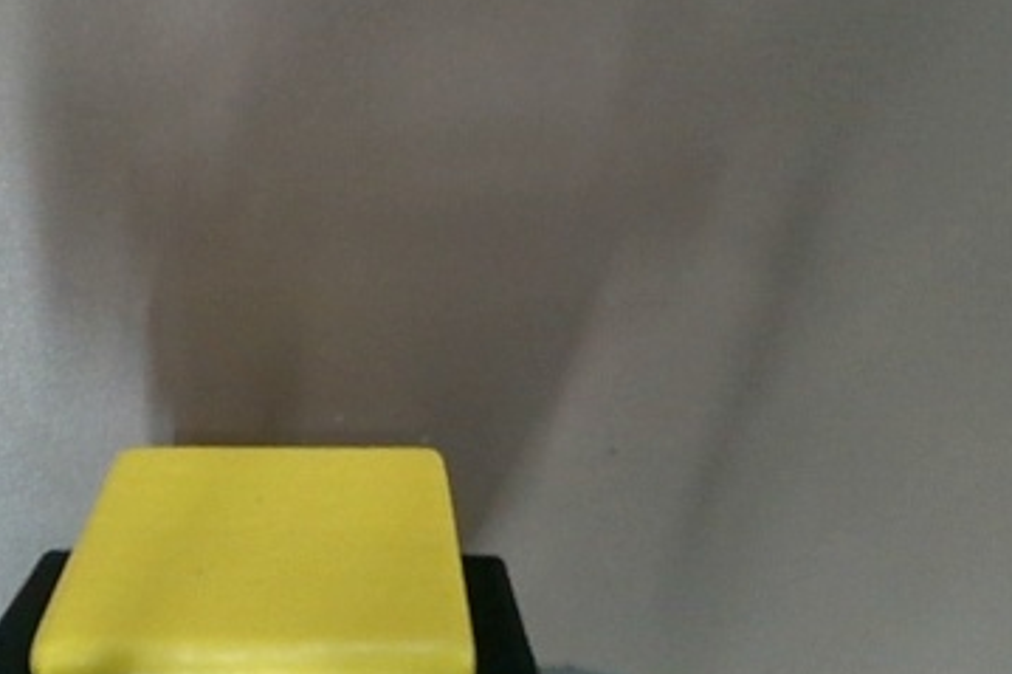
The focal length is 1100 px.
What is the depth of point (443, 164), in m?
0.163
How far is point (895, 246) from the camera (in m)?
0.172
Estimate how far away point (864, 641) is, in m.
0.197
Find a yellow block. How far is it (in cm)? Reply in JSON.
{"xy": [252, 658], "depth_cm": 12.3}
